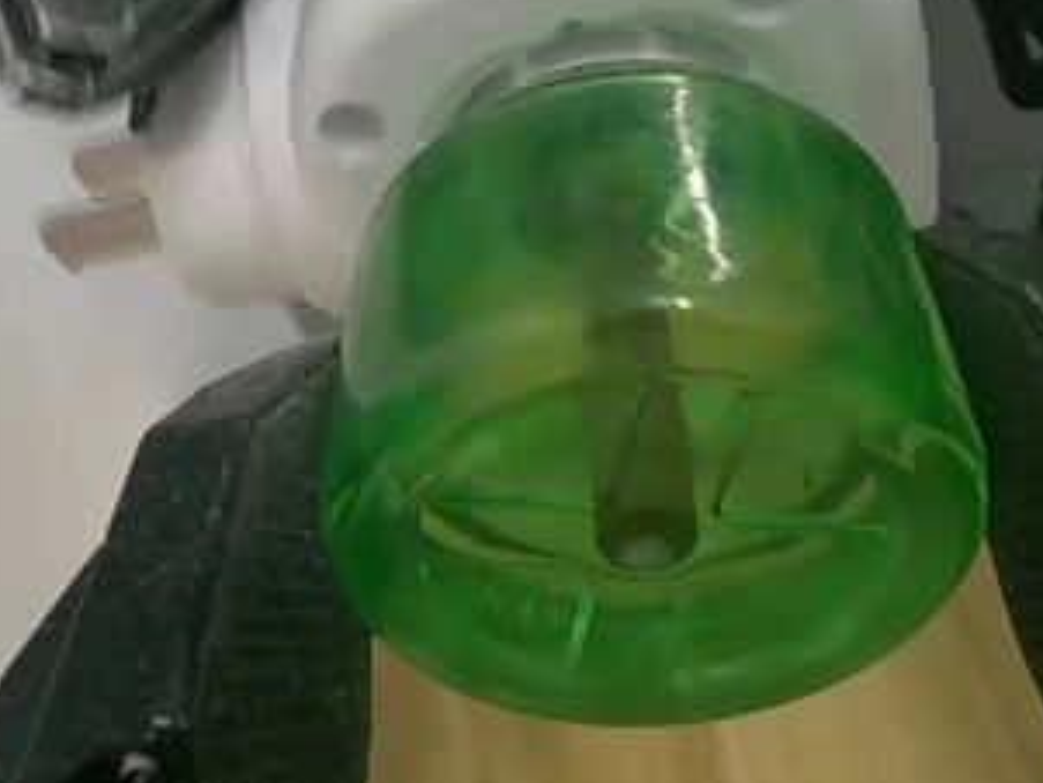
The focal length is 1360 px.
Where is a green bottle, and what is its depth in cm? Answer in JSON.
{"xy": [653, 452], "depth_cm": 8.2}
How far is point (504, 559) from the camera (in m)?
0.086
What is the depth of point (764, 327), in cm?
7.7
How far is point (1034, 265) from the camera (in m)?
0.087
